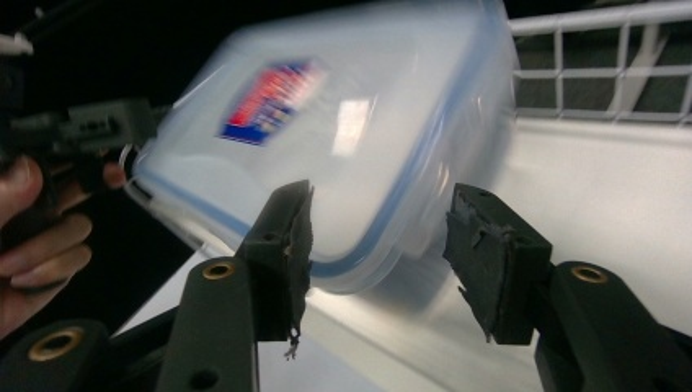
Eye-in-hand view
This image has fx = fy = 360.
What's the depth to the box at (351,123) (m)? Approximately 0.221 m.
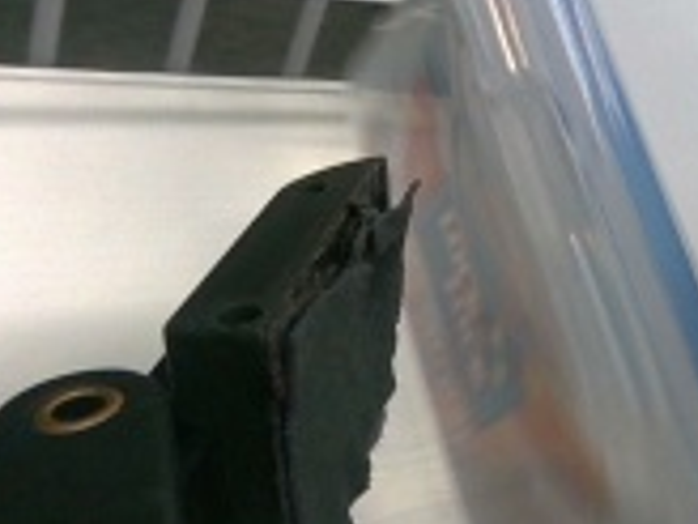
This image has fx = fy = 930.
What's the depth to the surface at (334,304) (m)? Approximately 0.085 m.
